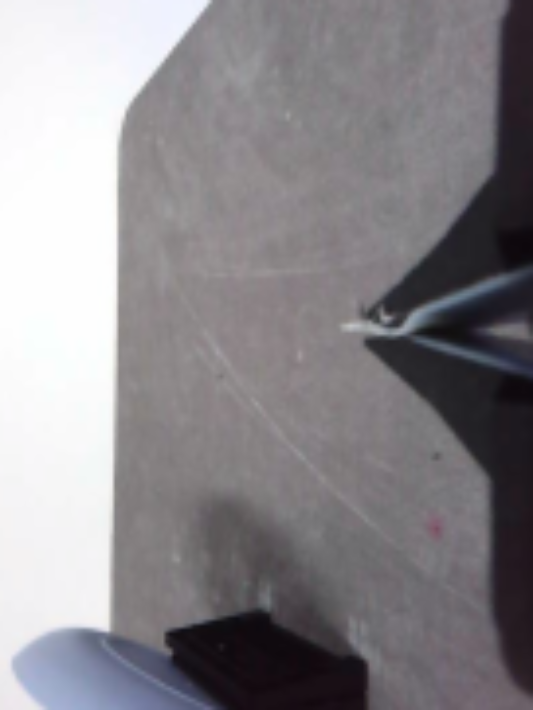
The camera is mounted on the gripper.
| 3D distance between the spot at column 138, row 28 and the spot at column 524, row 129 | 88.6 cm |
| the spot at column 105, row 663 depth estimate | 31.2 cm |
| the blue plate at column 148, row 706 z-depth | 28.3 cm |
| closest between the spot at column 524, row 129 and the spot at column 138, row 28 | the spot at column 524, row 129 |
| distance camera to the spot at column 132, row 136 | 76.0 cm |
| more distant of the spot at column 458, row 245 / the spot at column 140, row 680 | the spot at column 140, row 680 |
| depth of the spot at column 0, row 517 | 67.6 cm |
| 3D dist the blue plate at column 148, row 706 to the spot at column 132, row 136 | 66.4 cm |
